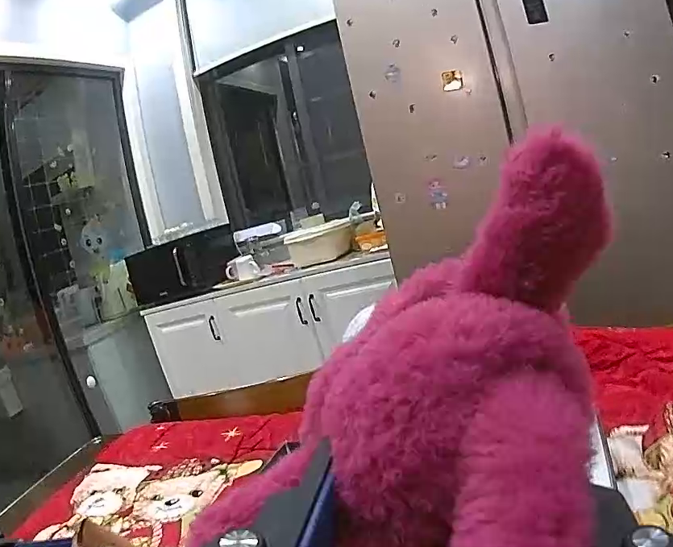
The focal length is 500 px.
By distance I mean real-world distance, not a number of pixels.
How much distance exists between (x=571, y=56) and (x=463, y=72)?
0.943 ft

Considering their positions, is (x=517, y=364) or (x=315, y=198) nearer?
(x=517, y=364)

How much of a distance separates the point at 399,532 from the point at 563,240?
0.072 metres

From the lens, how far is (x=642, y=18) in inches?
38.74

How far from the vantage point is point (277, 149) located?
241.2 centimetres

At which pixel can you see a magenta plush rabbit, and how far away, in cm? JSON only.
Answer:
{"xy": [475, 391], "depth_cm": 9.4}

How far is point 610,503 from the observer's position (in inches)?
3.10

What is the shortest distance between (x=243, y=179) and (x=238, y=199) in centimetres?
10.7

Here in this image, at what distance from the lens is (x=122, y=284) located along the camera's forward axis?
2366mm

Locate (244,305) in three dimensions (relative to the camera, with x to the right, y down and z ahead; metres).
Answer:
(-0.387, 0.128, 2.052)

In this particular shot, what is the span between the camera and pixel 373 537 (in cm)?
9.4

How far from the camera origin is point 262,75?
2356 millimetres

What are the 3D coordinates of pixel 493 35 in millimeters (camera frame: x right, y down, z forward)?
(378, -632, 1146)

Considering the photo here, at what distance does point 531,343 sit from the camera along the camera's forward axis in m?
0.097

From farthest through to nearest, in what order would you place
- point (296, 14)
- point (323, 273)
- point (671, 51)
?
point (296, 14), point (323, 273), point (671, 51)

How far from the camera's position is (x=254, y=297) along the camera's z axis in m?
2.030

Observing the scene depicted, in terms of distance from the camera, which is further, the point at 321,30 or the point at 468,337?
the point at 321,30

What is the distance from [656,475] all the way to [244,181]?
240.6 cm
